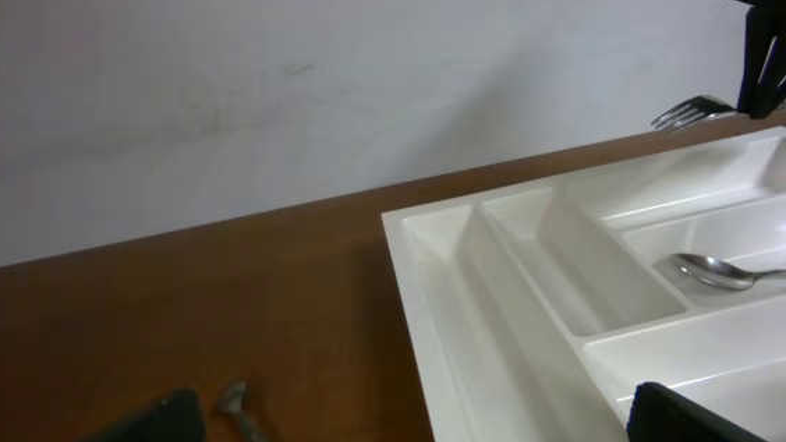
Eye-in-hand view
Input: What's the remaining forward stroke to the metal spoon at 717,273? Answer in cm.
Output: 24.4 cm
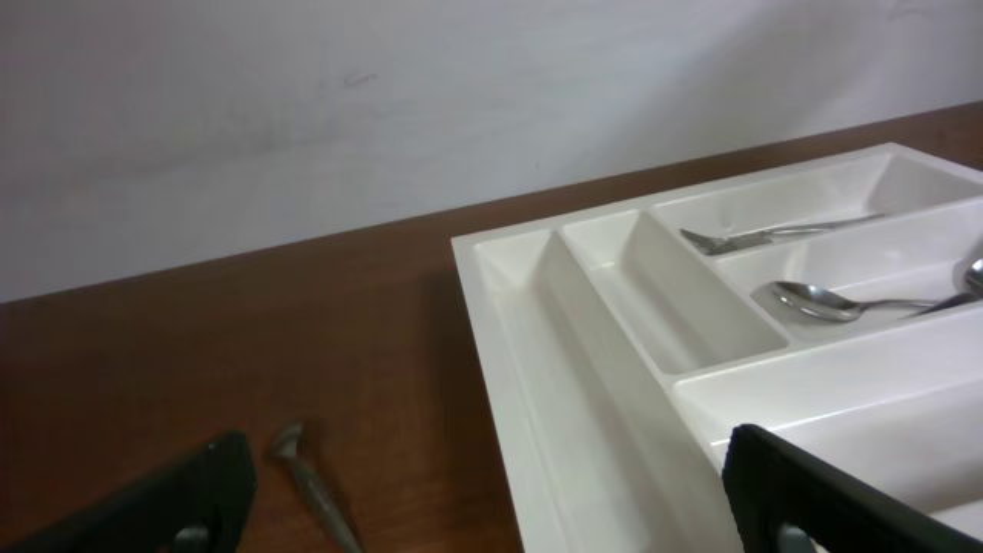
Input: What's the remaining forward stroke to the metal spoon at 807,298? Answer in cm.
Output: 24.9 cm
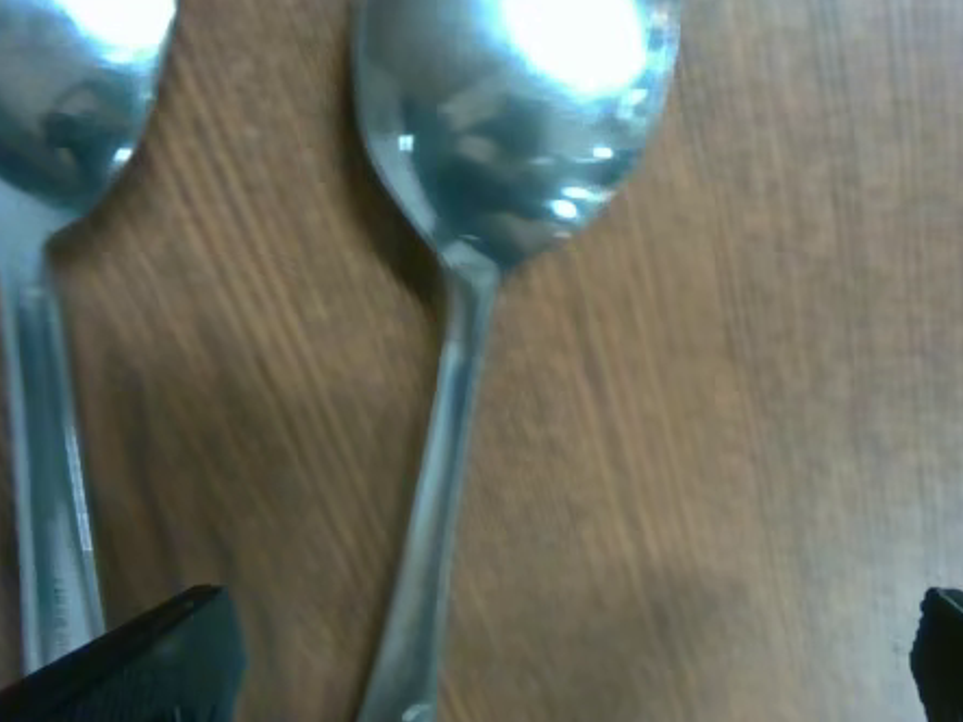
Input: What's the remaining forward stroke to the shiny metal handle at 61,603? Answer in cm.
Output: 2.9 cm
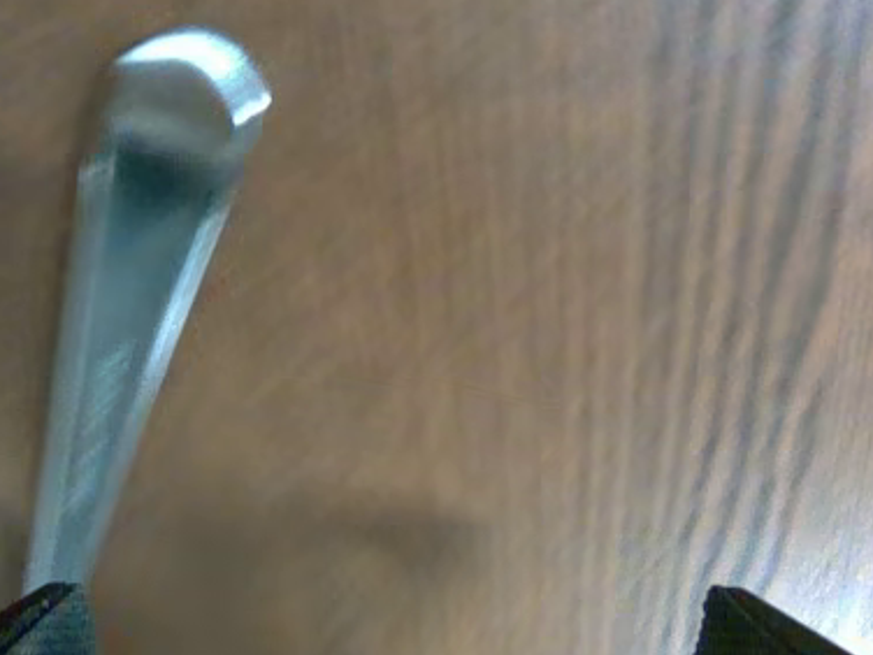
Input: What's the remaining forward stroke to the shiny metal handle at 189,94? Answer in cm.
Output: 3.5 cm
